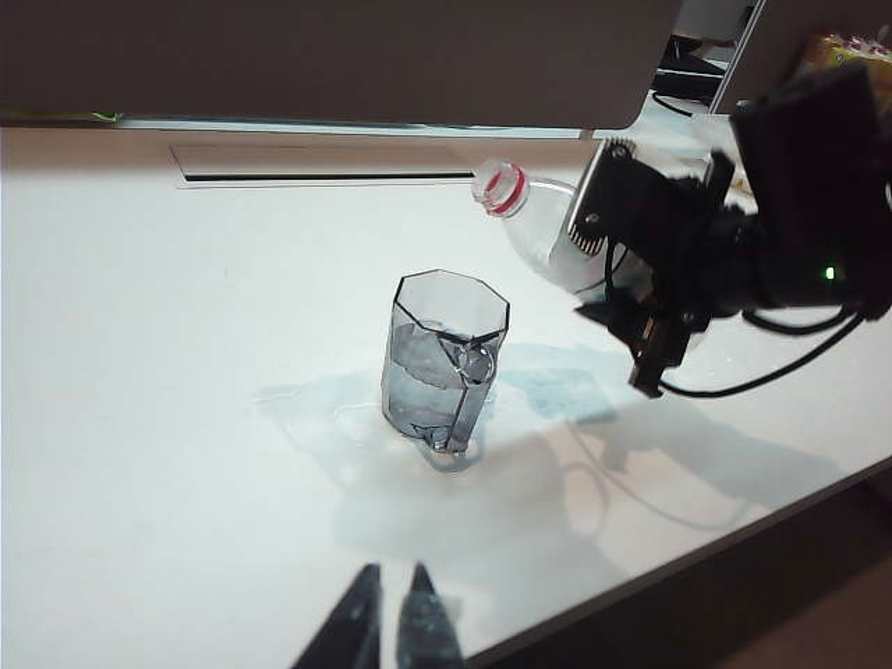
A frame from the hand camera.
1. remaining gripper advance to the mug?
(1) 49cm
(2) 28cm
2
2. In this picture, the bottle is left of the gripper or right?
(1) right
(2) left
1
